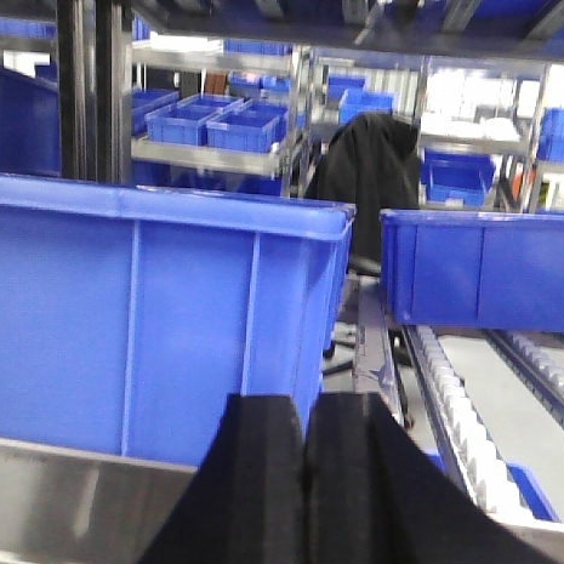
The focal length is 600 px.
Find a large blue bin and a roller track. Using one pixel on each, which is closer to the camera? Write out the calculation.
Large blue bin: at (119, 315), depth ≈ 33.6 cm
Roller track: at (462, 419), depth ≈ 53.9 cm
Depths: 33.6 < 53.9
Answer: large blue bin
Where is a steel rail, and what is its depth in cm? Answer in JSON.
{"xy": [21, 510], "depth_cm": 35.5}
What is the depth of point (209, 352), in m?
0.337
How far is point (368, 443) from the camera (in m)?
0.099
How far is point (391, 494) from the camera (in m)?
0.083
